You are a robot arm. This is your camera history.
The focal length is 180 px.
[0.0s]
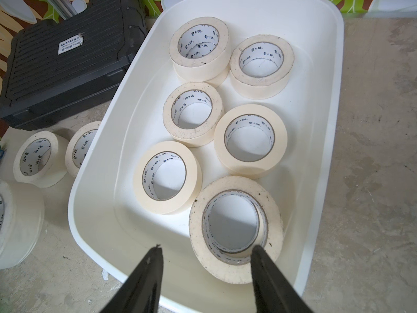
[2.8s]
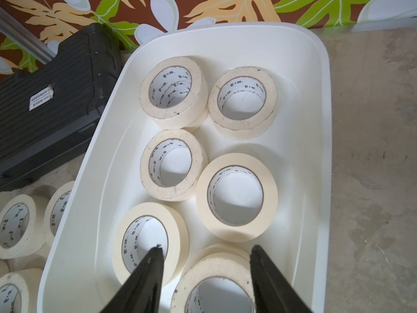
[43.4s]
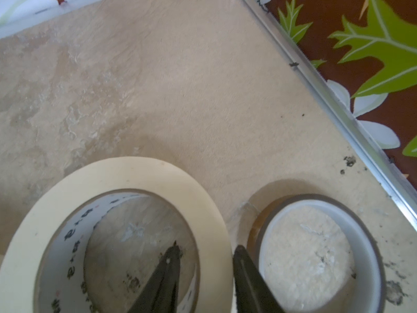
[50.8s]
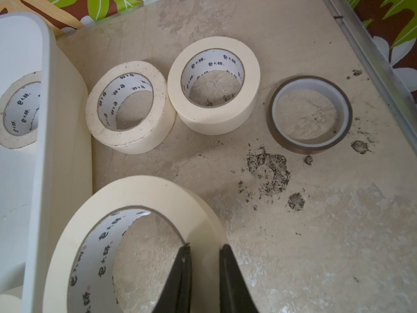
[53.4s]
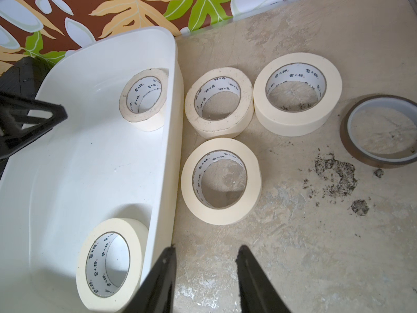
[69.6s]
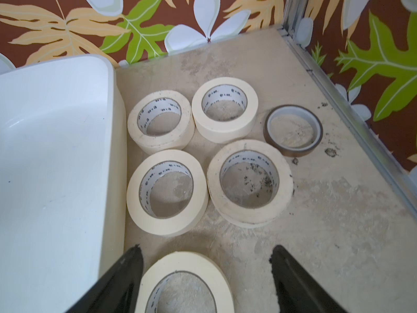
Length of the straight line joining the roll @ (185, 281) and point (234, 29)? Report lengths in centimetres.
54.0 centimetres.
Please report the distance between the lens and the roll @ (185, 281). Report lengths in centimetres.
23.1 centimetres.
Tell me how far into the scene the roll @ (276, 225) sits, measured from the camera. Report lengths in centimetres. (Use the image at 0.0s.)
20.8 centimetres.
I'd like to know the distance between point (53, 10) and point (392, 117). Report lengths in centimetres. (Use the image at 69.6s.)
67.0 centimetres.
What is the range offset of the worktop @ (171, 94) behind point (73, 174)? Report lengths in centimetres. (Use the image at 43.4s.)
5.8 centimetres.
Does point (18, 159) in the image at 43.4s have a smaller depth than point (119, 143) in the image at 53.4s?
Yes.
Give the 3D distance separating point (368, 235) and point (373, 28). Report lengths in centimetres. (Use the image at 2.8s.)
34.5 centimetres.
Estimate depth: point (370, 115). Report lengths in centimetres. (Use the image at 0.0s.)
30.3 centimetres.
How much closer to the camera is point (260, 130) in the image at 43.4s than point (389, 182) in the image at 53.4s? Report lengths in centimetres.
6.9 centimetres.
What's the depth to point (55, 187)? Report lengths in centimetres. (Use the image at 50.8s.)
16.3 centimetres.
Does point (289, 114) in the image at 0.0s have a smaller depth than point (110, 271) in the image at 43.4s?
No.
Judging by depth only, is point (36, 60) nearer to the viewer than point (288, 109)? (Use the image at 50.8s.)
No.
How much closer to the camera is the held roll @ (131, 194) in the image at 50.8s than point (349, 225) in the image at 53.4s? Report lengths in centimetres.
11.3 centimetres.
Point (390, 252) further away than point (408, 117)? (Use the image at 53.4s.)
No.
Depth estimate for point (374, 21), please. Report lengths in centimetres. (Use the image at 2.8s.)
34.3 centimetres.
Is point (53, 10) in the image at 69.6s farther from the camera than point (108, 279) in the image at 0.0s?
Yes.
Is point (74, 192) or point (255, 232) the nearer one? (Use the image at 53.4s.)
Point (255, 232).
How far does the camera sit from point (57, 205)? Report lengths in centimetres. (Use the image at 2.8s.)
33.6 centimetres.
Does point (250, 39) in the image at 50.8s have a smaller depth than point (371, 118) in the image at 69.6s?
Yes.
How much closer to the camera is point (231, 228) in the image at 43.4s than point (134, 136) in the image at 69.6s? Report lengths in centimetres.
16.1 centimetres.
